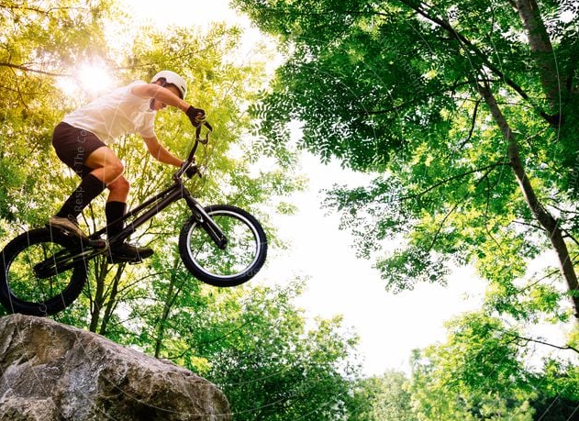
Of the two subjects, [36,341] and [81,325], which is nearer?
[36,341]

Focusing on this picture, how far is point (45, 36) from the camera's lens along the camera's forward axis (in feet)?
14.7

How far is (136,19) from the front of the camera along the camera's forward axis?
5241 mm

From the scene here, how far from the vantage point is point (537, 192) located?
652 centimetres

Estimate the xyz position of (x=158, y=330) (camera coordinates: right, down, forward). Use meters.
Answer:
(-1.99, 1.82, 6.89)

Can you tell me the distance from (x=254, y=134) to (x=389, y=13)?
217 centimetres

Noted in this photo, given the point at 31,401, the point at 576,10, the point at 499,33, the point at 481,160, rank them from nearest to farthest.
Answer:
1. the point at 31,401
2. the point at 576,10
3. the point at 499,33
4. the point at 481,160

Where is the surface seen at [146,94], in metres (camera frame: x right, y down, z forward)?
(-1.09, -0.89, 3.43)

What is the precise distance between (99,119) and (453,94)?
3.88 meters

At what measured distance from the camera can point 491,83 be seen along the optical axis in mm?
5939

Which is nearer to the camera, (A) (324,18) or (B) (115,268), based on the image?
(A) (324,18)

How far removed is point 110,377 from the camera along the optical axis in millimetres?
3230

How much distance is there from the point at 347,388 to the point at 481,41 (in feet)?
13.2

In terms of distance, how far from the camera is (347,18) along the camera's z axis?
576cm

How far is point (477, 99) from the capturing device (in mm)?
5837

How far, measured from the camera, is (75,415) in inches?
124

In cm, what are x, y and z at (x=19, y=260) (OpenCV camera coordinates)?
(-219, 40, 363)

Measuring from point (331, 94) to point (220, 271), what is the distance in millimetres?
2265

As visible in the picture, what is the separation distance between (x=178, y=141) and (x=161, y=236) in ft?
5.00

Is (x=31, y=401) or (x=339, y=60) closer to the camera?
(x=31, y=401)

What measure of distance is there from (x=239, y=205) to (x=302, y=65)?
238 cm

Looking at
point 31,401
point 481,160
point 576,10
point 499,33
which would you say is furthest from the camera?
point 481,160

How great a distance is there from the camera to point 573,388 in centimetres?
693
